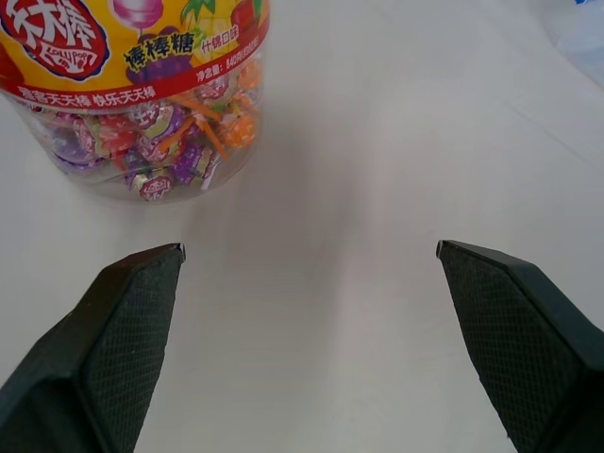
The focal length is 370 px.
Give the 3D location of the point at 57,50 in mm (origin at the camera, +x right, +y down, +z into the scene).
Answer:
(-70, -51, 109)

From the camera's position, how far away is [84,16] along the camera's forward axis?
102mm

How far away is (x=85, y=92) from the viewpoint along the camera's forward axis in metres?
0.12

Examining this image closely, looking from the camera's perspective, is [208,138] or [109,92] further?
[208,138]

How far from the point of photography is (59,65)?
112mm

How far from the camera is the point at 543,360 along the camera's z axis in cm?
6.2

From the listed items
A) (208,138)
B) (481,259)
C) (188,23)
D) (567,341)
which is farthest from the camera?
(208,138)

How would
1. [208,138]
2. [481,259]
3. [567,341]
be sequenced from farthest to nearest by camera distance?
[208,138]
[481,259]
[567,341]

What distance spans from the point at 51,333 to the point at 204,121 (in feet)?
0.41

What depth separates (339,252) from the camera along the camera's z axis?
0.20m

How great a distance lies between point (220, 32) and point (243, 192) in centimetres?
10.0

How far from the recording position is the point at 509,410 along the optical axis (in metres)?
0.07

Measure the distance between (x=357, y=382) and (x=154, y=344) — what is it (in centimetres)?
11.7

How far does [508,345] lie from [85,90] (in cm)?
13.8

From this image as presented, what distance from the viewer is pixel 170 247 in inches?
3.70

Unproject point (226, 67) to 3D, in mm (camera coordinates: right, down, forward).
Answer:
(-26, -60, 141)

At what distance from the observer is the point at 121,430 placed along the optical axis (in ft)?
0.21

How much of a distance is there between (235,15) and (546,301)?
0.399 ft

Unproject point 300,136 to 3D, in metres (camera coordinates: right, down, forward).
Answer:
(0.003, -0.054, 0.231)

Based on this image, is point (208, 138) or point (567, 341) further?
point (208, 138)

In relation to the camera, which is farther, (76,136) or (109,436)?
(76,136)

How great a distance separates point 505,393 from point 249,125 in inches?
6.19

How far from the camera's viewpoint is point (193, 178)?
0.19 metres
